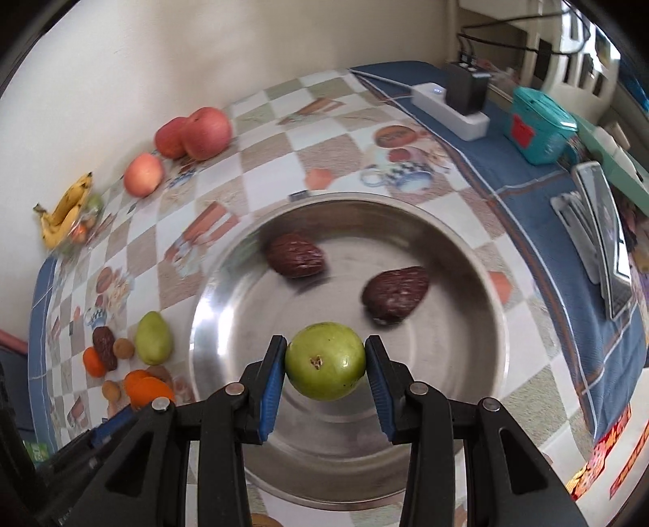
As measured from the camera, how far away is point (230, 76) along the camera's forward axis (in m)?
0.324

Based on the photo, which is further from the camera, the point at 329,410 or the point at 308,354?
the point at 329,410

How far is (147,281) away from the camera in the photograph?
0.811 feet

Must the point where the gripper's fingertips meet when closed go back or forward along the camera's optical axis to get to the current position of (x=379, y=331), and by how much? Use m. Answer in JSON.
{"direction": "forward", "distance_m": 0.054}

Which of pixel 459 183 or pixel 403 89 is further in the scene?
pixel 403 89

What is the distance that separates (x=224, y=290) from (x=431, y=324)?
170 mm

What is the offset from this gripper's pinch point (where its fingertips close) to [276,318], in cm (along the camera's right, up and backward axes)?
(-4.0, 0.4, -7.3)

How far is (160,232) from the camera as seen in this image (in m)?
0.267

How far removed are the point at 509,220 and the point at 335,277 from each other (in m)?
0.179

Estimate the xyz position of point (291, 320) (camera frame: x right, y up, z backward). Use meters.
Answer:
(-0.026, -0.034, -0.199)

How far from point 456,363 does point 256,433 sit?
0.497ft

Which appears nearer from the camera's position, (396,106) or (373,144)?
(373,144)

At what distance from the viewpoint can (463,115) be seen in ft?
0.735

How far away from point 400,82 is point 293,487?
0.534 metres

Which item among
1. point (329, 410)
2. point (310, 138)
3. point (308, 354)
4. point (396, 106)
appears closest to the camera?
point (308, 354)

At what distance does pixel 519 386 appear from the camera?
14.0 centimetres

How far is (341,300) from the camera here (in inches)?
7.77

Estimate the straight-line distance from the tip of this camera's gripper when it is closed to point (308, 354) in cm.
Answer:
3.2

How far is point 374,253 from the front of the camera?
20.5cm

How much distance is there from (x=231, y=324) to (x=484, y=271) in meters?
0.205

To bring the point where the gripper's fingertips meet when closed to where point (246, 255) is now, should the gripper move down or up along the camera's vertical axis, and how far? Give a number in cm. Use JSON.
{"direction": "up", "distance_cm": 5.6}

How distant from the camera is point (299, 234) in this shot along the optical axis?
0.211m

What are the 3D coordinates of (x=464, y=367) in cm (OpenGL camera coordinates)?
(10.2, -6.5, -15.2)

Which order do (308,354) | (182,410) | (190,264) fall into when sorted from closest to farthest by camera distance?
(182,410) → (308,354) → (190,264)

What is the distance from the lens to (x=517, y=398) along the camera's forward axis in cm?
13.7

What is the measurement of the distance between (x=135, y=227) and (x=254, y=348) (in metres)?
0.273

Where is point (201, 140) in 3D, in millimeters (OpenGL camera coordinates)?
(-166, 188, -272)
